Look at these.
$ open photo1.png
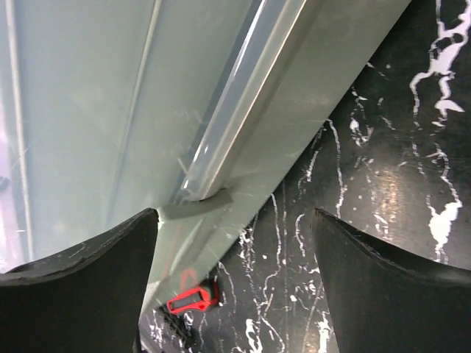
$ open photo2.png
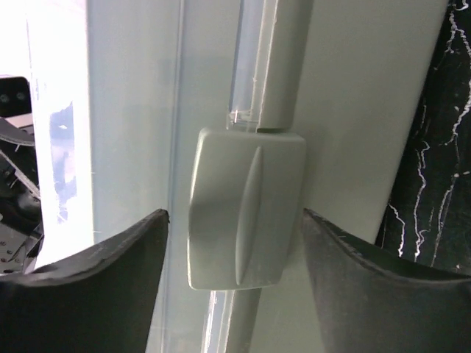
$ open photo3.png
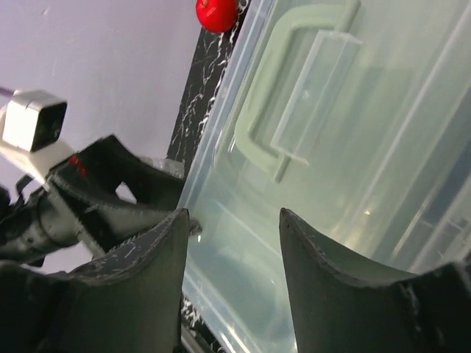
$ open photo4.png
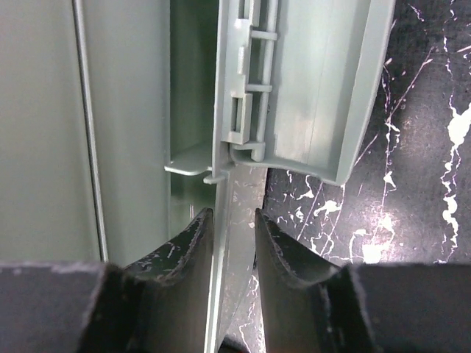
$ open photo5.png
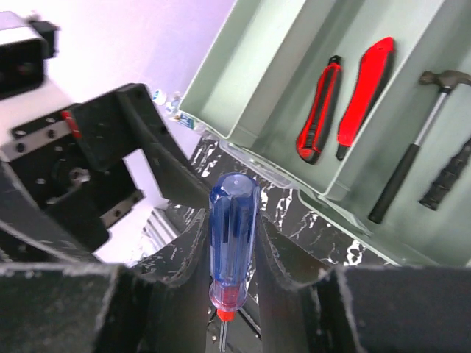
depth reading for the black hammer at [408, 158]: 416 millimetres
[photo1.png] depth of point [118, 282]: 99 millimetres
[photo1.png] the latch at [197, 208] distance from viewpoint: 201 millimetres
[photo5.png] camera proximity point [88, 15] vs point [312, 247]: Point [312, 247]
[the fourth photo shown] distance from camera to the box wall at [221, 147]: 127 millimetres
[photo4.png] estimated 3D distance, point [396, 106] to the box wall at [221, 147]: 129 millimetres
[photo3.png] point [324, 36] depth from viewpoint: 179 millimetres
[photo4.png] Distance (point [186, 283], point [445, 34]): 194 millimetres
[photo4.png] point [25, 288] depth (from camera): 33 millimetres
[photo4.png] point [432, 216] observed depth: 196 millimetres
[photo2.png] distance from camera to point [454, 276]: 63 millimetres
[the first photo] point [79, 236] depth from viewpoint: 209 millimetres
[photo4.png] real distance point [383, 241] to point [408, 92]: 107 millimetres
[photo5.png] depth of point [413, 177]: 416 millimetres
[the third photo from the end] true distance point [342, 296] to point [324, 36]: 169 millimetres
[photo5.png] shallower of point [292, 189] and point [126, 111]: Point [126, 111]
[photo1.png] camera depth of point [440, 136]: 170 millimetres
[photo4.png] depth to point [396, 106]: 185 millimetres
